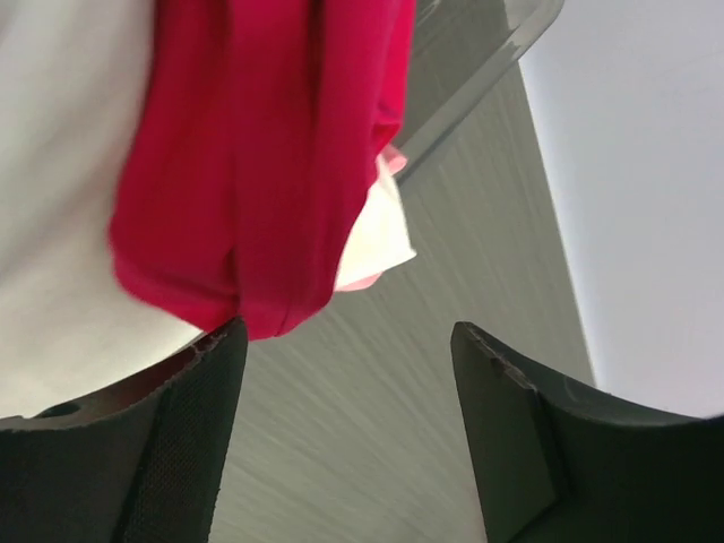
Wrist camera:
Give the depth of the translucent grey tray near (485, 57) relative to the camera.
It's about 43.6cm away.

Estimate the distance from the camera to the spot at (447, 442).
Around 58.5cm.

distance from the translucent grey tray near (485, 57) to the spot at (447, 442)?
Just about 46.2cm.

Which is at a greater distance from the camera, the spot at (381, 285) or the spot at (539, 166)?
The spot at (539, 166) lies farther out.

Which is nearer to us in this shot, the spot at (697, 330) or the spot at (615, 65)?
Going with the spot at (615, 65).

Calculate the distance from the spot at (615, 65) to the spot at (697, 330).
Just about 39.0cm.

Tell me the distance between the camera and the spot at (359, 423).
46.5cm or so.

